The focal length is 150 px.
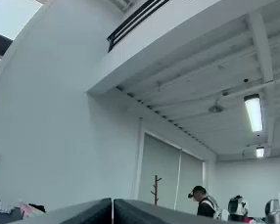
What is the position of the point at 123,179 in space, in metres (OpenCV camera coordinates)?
(-0.270, 1.165, 2.376)

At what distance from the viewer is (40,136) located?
5.216 feet

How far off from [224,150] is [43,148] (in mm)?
5928

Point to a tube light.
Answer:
(254, 113)

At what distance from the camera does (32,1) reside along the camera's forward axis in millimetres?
2321

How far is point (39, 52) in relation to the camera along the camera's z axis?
6.051 feet

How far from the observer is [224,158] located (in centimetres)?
556.2

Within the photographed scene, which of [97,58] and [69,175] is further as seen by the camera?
[97,58]

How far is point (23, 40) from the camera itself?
1.687 m

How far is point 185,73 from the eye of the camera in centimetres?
225.7

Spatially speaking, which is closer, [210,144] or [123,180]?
[123,180]

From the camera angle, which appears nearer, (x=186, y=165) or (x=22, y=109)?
(x=22, y=109)

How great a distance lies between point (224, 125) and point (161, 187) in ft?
7.159

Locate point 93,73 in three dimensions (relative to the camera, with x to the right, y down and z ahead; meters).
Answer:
(-0.741, -0.634, 2.292)

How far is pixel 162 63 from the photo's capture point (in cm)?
212.8

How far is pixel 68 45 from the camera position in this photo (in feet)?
7.397

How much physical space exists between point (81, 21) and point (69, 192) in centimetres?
312.5

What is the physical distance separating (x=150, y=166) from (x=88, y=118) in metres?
1.747
